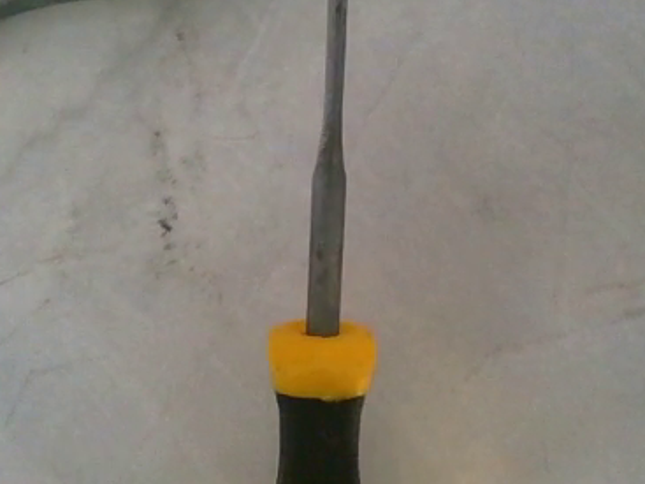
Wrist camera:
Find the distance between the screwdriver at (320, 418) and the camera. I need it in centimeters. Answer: Roughly 7.5 cm
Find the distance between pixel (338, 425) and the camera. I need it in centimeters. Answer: Roughly 7.6 cm
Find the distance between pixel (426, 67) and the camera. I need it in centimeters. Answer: Roughly 9.4 cm
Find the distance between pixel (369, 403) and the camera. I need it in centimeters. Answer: Roughly 10.0 cm
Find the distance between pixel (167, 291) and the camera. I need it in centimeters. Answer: Roughly 10.1 cm
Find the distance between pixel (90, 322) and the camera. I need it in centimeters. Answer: Roughly 10.2 cm
